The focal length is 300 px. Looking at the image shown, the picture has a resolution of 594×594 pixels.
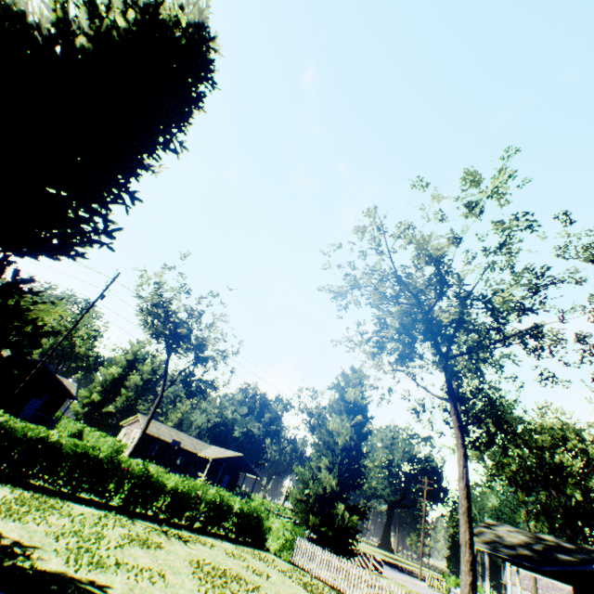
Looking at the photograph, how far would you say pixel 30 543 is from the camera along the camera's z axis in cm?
781

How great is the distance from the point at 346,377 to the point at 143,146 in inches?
1037

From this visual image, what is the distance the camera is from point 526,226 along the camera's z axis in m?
16.5

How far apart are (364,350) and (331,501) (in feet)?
44.2

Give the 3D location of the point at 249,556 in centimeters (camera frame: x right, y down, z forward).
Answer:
(-254, 1378, 1578)

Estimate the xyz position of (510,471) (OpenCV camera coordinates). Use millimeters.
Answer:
(28700, 23346, 39844)

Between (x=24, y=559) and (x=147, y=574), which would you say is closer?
(x=24, y=559)

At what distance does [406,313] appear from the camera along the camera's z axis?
61.0ft

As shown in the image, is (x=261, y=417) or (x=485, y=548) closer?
(x=485, y=548)

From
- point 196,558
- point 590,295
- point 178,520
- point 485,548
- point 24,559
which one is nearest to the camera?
point 24,559

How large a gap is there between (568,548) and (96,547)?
27712mm

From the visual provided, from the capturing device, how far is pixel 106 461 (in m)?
15.0

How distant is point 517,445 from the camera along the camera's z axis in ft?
123

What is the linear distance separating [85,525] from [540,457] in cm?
4945

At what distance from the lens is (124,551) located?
976cm

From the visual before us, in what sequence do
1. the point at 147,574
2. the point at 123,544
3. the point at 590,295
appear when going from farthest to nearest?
the point at 590,295, the point at 123,544, the point at 147,574

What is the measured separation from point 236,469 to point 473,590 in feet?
162

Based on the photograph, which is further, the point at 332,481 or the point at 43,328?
the point at 332,481

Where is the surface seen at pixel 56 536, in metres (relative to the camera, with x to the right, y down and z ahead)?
(-7.10, 7.07, 8.76)

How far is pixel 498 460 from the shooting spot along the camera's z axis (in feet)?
138

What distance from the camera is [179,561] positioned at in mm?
10906

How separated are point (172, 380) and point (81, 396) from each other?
155 ft

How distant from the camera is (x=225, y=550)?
589 inches
